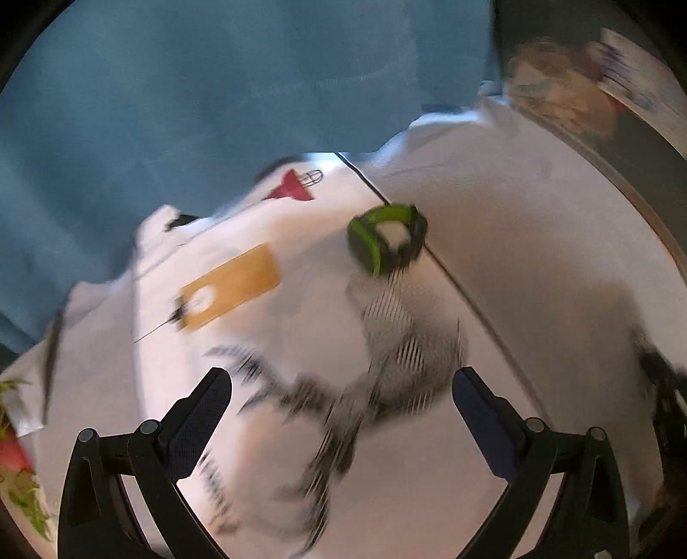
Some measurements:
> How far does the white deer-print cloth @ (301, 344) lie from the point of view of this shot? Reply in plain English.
Approximately 19.5 centimeters.
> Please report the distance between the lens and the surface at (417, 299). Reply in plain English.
Maybe 19.4 centimeters.
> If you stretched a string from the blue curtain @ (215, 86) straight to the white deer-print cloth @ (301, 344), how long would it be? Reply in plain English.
Around 25.5 centimeters.
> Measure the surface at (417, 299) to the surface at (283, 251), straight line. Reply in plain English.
Around 13.1 centimeters, point to point.
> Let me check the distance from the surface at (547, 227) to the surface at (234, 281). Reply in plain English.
I'd say 31.4 centimeters.
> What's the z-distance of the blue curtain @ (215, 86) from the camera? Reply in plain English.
It's roughly 17.6 centimeters from the lens.
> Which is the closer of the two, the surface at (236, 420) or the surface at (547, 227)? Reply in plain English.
The surface at (236, 420) is the nearer one.
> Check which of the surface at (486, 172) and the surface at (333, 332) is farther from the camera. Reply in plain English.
I'd go with the surface at (486, 172).
